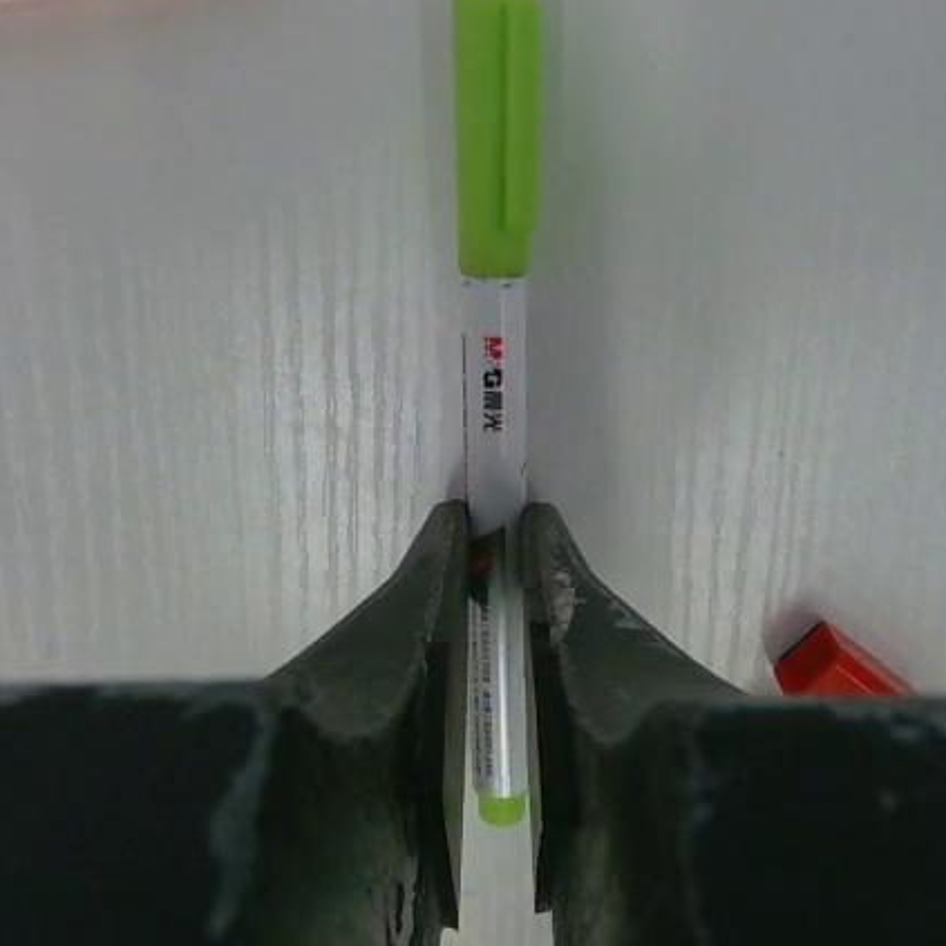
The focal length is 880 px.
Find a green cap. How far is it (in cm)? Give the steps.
Position in the image: (493, 19)
Opposite edges: (457, 130), (540, 130)
Apparent span = 540 - 457 = 83 px
Actual span ~ 1.2 cm
Depth = focal length * actual span / apparent span = 880 * 1.2 / 83 = 12.7 cm
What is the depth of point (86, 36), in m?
0.130
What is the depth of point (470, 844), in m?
0.169
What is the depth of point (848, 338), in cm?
13.7
